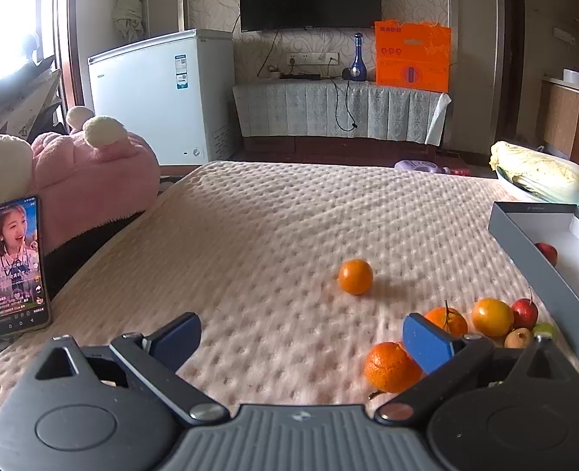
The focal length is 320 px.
Q1. Between point (535, 72) and point (388, 241), which is at greater depth?
A) point (535, 72) B) point (388, 241)
A1. A

Q2. I want to know how far point (541, 44) is from the camera.
A) 1.06 meters B) 2.18 meters C) 0.51 meters
A2. B

Q3. Estimate how far from the lens point (520, 13) is.
A) 3.50 meters B) 2.09 meters
A3. B

